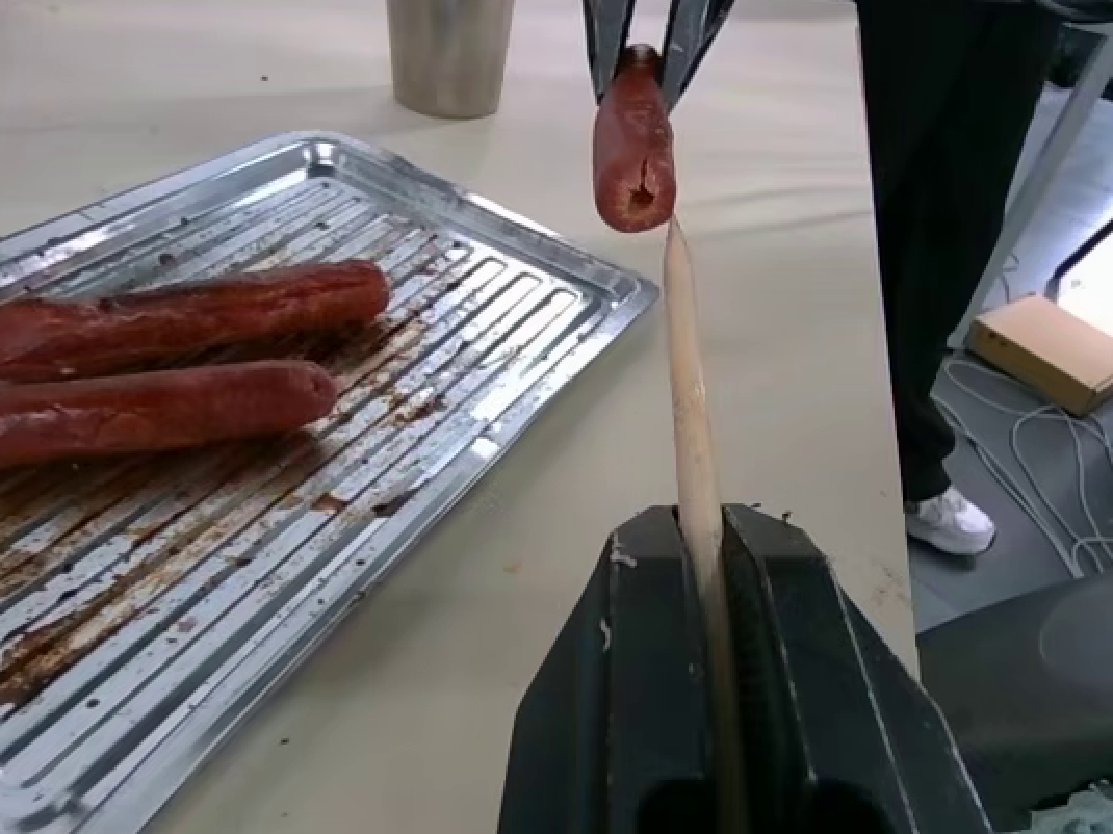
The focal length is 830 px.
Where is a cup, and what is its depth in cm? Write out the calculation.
Position in the image: (450, 40)
Edges: (390, 49), (506, 49)
Apparent size = 506 - 390 = 116 px
True size ≈ 4.9 cm
Depth = focal length × true size / apparent size = 830 × 4.9 / 116 = 35.1 cm
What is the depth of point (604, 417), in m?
0.22
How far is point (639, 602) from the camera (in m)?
0.07
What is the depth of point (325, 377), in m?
0.19
